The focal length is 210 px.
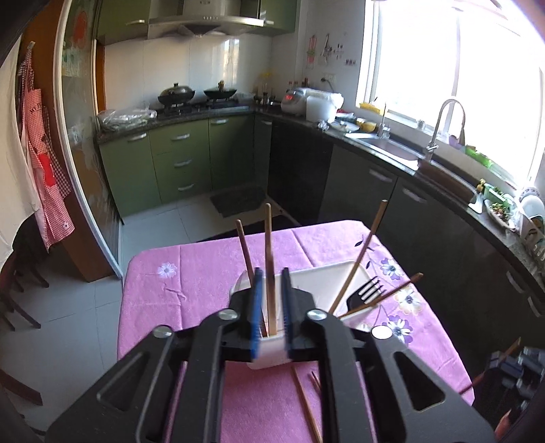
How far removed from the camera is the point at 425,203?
67.3cm

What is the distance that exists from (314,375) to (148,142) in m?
1.626

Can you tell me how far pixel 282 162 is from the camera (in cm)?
148.4

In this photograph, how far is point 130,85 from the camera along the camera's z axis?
1.241 metres

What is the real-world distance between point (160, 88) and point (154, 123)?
0.555 meters

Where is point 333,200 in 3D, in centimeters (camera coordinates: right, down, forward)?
(36.1, -13.2, 116.5)

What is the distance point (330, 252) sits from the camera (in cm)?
44.9

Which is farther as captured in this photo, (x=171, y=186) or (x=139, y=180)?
(x=171, y=186)

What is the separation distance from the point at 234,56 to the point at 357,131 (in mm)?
1515

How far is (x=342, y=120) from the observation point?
1.221m

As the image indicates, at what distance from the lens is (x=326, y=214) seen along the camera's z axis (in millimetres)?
1258

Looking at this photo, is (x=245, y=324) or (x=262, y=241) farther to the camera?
(x=262, y=241)

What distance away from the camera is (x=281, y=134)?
1379mm

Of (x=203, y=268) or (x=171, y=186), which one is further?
(x=171, y=186)

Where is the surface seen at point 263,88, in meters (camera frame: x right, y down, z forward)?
(-0.071, -1.436, 1.894)

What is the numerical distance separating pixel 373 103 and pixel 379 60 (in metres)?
0.391

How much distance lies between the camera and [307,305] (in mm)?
90
